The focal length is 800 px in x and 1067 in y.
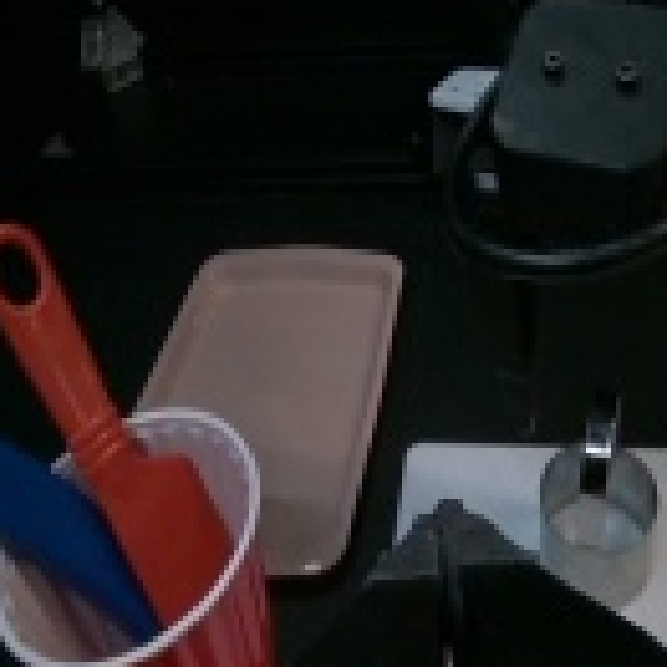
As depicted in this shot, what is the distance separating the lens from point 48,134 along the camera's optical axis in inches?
28.46

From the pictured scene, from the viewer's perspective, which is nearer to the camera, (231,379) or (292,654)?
(292,654)

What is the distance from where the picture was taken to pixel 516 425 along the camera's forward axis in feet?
1.451

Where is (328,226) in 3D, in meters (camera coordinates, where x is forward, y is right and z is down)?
(0.600, -0.002, -0.058)

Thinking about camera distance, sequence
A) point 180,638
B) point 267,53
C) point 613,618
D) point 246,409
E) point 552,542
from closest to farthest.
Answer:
point 613,618, point 180,638, point 552,542, point 246,409, point 267,53

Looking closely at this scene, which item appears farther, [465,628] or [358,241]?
[358,241]

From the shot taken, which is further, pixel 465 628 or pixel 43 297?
pixel 43 297

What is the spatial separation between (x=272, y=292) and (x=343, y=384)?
0.097 metres

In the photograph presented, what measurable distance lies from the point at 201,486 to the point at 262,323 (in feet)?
0.687

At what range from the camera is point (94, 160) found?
2.264 ft

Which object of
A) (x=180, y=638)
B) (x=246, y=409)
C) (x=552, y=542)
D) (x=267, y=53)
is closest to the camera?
(x=180, y=638)

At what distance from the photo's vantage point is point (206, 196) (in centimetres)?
65.3

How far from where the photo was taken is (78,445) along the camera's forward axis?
12.31 inches

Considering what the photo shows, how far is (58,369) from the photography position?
1.006 feet

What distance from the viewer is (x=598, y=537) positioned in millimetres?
340

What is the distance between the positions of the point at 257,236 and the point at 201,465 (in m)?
0.285

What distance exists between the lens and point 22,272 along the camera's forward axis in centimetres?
62.2

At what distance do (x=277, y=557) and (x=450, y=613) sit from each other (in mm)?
300

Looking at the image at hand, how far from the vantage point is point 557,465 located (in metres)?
0.362

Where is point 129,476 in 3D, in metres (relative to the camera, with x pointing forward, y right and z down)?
(0.320, -0.079, 0.042)

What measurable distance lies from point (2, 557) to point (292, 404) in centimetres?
21.0

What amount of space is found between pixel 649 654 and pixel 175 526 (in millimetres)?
266

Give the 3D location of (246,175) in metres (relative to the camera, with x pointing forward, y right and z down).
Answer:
(0.657, -0.067, -0.093)
